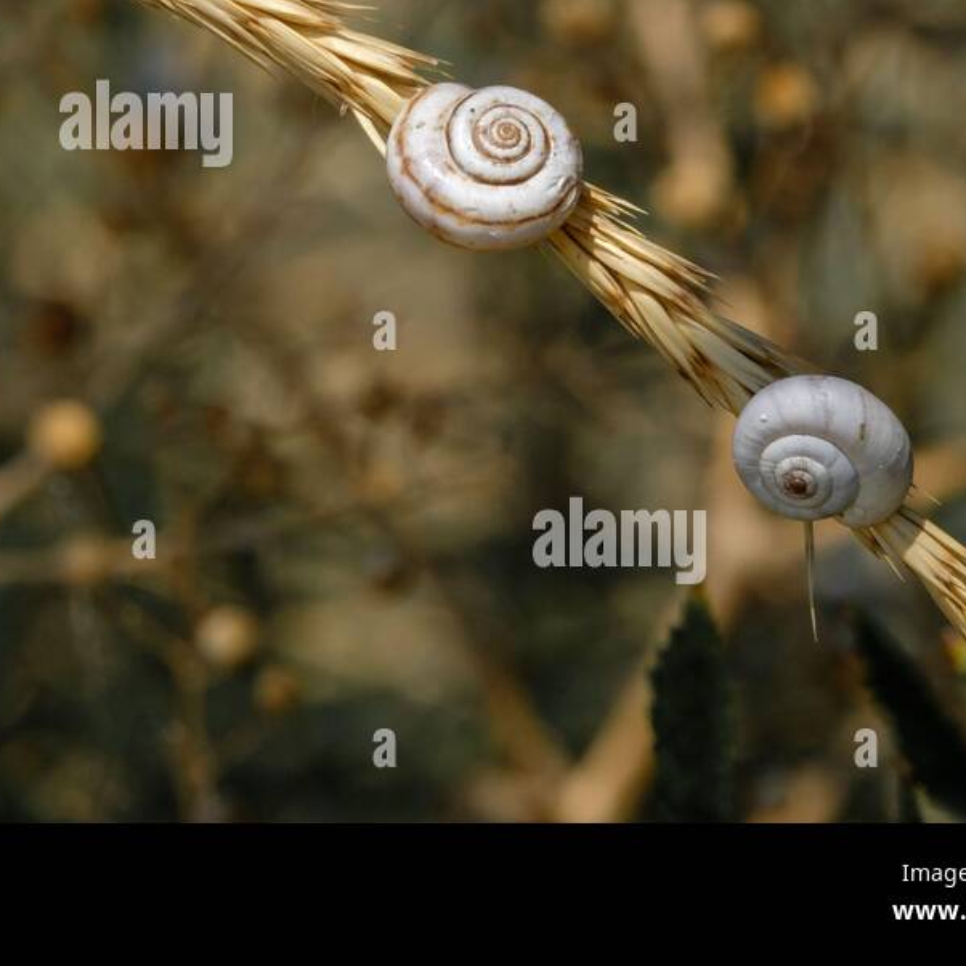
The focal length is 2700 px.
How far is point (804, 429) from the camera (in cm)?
18.1
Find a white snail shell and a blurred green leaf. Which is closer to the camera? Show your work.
White snail shell: pixel (485, 166), depth ≈ 18.8 cm
Blurred green leaf: pixel (694, 722), depth ≈ 21.9 cm
Compare the depths: 18.8 < 21.9
Closer: white snail shell
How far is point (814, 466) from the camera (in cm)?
18.3
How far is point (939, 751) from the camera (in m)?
0.226
